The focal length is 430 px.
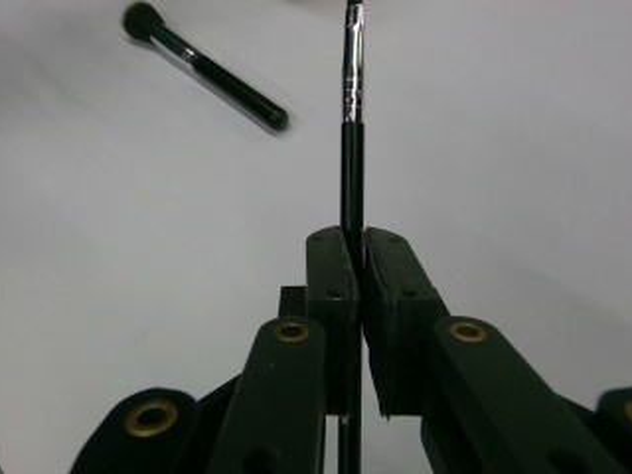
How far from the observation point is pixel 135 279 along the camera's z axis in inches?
7.81

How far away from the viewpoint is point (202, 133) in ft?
0.766

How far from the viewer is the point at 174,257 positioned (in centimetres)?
20.0

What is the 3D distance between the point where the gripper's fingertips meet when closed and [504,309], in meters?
0.085

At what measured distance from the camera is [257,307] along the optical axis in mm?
182

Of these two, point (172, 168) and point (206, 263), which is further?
point (172, 168)

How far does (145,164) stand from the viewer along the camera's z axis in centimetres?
23.0

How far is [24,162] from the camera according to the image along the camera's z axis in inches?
9.71

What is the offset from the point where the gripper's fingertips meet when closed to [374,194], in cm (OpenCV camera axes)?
(1.8, -2.6, 8.5)

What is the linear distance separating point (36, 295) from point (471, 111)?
228 mm

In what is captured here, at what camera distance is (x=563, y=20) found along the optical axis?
22.8 cm

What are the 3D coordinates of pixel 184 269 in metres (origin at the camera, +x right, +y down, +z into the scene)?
(-0.060, 0.015, 0.196)

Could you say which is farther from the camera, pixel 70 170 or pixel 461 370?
pixel 70 170

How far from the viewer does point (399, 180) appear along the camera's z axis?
199 millimetres

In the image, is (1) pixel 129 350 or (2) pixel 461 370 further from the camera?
(1) pixel 129 350

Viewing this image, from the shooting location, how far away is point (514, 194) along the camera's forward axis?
0.611 feet

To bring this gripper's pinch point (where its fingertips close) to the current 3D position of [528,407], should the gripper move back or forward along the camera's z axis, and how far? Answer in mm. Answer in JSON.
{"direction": "back", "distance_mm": 59}

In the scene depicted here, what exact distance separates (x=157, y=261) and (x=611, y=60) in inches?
9.53

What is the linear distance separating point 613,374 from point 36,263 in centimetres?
25.3

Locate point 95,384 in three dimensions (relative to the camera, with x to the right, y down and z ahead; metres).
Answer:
(-0.092, 0.062, 0.179)

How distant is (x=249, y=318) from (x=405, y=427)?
0.243ft

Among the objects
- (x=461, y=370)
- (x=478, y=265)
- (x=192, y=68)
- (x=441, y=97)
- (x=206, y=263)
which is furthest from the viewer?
(x=192, y=68)

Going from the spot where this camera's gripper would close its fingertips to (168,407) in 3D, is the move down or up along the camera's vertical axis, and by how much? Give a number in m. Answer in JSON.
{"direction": "down", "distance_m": 0.017}

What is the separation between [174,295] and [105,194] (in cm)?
7.6

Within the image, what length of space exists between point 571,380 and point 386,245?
0.340 ft

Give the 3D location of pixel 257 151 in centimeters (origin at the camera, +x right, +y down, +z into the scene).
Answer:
(-3.0, -4.4, 22.1)

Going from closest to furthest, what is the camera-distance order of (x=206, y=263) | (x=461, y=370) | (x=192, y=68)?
(x=461, y=370), (x=206, y=263), (x=192, y=68)
